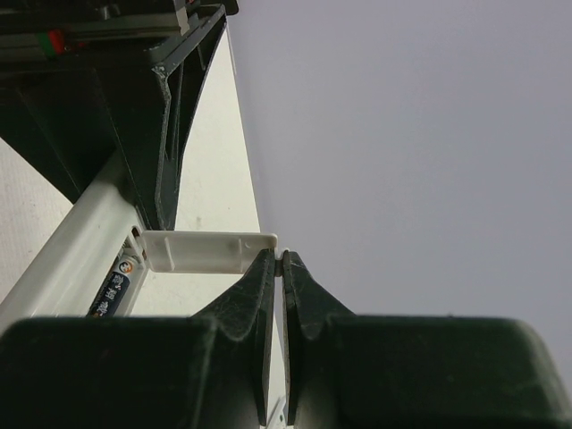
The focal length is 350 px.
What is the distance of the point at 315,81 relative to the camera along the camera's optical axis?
0.758 metres

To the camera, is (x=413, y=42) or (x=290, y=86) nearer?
(x=413, y=42)

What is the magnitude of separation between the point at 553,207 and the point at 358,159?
1.185 feet

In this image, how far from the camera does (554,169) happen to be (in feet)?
2.031

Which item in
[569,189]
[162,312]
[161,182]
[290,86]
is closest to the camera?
[161,182]

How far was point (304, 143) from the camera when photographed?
2.536ft

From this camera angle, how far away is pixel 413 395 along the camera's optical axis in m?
0.029

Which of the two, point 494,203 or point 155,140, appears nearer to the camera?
point 155,140

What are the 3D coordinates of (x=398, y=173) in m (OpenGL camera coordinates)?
(0.231, 0.080, -0.713)

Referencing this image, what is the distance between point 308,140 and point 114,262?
2.182 ft

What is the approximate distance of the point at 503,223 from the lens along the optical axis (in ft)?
2.146

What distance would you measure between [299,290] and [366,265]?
0.677m

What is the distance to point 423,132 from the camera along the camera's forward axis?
27.25 inches

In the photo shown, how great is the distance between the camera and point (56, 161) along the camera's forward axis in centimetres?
13.4

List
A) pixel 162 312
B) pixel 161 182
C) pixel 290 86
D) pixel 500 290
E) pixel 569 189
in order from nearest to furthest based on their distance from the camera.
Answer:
pixel 161 182
pixel 162 312
pixel 569 189
pixel 500 290
pixel 290 86

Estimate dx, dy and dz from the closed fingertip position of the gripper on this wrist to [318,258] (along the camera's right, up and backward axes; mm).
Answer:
(79, -81, -628)

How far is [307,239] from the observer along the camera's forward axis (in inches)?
30.87

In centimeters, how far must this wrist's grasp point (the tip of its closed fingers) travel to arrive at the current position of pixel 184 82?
9.2

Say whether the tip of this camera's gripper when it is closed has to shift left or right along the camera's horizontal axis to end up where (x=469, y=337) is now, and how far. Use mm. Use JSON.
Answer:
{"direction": "right", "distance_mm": 20}

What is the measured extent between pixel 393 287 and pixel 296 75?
50.0 centimetres

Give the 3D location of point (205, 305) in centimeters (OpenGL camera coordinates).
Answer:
(-11.2, -13.1, -50.0)

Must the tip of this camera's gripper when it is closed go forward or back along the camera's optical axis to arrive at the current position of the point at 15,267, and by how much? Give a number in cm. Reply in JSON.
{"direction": "forward", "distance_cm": 10.6}

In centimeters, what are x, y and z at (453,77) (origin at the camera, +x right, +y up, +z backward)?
(32.4, 26.0, -66.8)

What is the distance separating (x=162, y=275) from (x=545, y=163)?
668mm

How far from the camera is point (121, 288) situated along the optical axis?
0.457ft

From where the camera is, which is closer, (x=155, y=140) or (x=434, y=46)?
(x=155, y=140)

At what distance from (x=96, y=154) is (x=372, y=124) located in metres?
0.654
